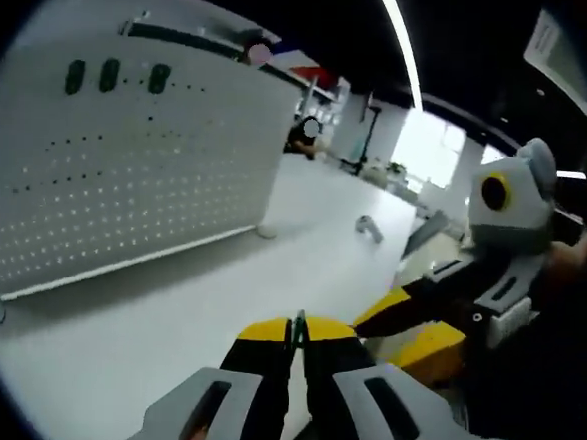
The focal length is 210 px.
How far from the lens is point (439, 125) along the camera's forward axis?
13.496ft

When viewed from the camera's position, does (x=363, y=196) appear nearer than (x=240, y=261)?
No

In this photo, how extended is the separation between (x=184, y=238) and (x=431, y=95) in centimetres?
540.3

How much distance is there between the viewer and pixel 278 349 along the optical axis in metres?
0.07

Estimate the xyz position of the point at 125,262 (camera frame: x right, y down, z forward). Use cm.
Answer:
(-30.5, 7.8, 29.3)

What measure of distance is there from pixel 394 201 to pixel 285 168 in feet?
2.85

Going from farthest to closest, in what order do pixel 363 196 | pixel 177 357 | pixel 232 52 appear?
pixel 232 52
pixel 363 196
pixel 177 357

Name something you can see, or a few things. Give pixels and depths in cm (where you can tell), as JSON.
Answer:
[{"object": "upright pegboard", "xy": [129, 163], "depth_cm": 23.5}, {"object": "white table", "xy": [119, 343]}]

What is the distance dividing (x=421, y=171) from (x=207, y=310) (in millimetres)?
5718

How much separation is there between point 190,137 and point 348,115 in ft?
17.80

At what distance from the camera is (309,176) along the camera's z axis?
129.4 cm

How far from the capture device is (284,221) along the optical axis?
0.65m

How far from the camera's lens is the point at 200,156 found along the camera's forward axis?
33.3 cm

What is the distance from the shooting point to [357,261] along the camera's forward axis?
0.57 meters

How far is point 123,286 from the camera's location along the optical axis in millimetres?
258

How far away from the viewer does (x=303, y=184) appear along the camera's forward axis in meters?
1.09

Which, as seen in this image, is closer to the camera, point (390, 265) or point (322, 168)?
point (390, 265)

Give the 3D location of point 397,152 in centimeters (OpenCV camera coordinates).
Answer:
(268.9, -173.3, 483.7)
